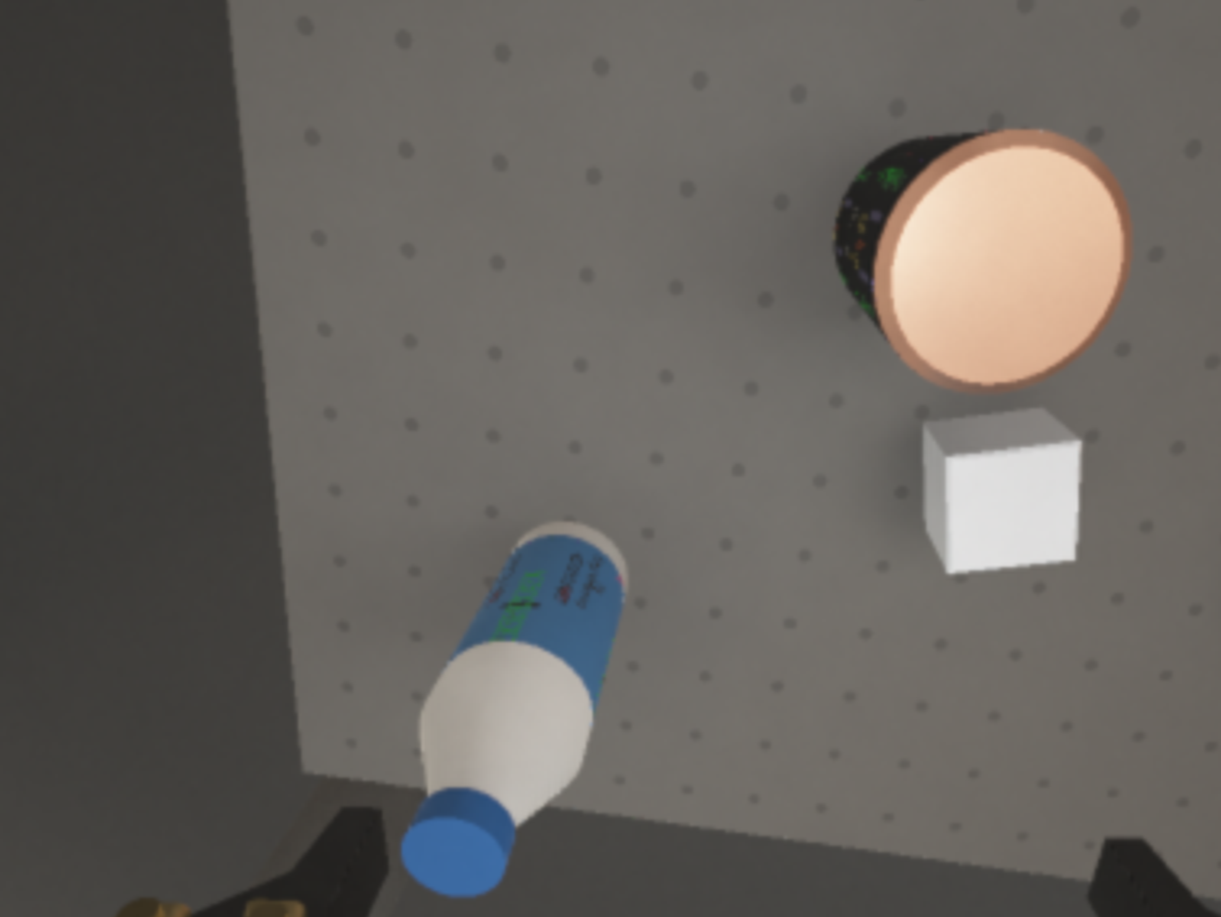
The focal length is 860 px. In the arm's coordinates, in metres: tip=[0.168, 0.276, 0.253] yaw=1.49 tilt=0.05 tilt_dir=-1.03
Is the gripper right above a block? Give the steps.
Block: at (1002, 490)
Spot straight below the gripper: (741, 395)
Gap right in the picture ≈ 0.100 m
Gap up in the picture ≈ -0.019 m
Picture right, in the arm's axes = (cos(yaw), sin(yaw)) = (cos(1.49), sin(1.49)) = (0.081, 0.997)
Picture up, in the arm's axes = (-sin(yaw), cos(yaw)) = (-0.997, 0.081)
Move = gap right × picture right + gap up × picture up = 0.100 × (0.081, 0.997) + (-0.019) × (-0.997, 0.081) = (0.027, 0.098) m
Target = tip + move = (0.168, 0.276) + (0.027, 0.098) = (0.195, 0.374) m
Distance to move = √(0.027² + 0.098²) = 0.102 m
Lined up (within 0.02 m)? 0.102 ≥ 0.02, so no
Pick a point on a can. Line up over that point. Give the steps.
Can: at (986, 254)
Spot straight below the gripper: (741, 395)
Gap right in the picture ≈ 0.058 m
Gap up in the picture ≈ 0.071 m
Picture right, in the arm's axes = (cos(yaw), sin(yaw)) = (cos(1.49), sin(1.49)) = (0.081, 0.997)
Picture up, in the arm's axes = (-sin(yaw), cos(yaw)) = (-0.997, 0.081)
Move = gap right × picture right + gap up × picture up = 0.058 × (0.081, 0.997) + 0.071 × (-0.997, 0.081) = (-0.066, 0.064) m
Target = tip + move = (0.168, 0.276) + (-0.066, 0.064) = (0.102, 0.340) m
Distance to move = √((-0.066)² + 0.064²) = 0.092 m
Already lined up (within 0.02 m)? 0.092 ≥ 0.02, so no
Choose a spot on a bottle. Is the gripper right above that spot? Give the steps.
Bottle: at (513, 704)
Spot straight below the gripper: (741, 395)
Gap right in the picture ≈ -0.069 m
Gap up in the picture ≈ -0.068 m
Picture right, in the arm's axes = (cos(yaw), sin(yaw)) = (cos(1.49), sin(1.49)) = (0.081, 0.997)
Picture up, in the arm's axes = (-sin(yaw), cos(yaw)) = (-0.997, 0.081)
Move = gap right × picture right + gap up × picture up = -0.069 × (0.081, 0.997) + (-0.068) × (-0.997, 0.081) = (0.062, -0.074) m
Target = tip + move = (0.168, 0.276) + (0.062, -0.074) = (0.230, 0.202) m
Distance to move = √(0.062² + (-0.074)²) = 0.097 m
Lined up (within 0.02 m)? 0.097 ≥ 0.02, so no
